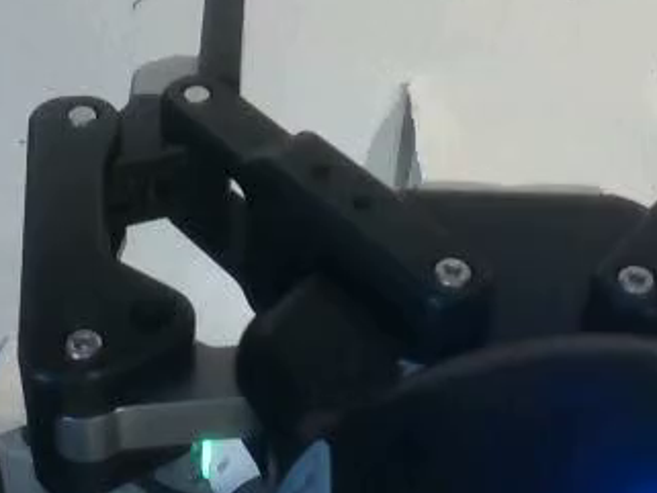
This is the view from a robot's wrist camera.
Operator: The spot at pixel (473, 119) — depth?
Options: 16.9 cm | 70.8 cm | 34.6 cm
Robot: 70.8 cm
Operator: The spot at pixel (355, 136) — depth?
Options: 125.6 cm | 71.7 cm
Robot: 71.7 cm
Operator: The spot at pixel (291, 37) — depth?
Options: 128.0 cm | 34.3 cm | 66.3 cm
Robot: 66.3 cm
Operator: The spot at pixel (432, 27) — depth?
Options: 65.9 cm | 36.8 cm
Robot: 65.9 cm
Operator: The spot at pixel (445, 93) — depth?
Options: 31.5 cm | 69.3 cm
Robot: 69.3 cm
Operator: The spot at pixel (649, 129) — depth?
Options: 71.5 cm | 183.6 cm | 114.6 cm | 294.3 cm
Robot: 71.5 cm
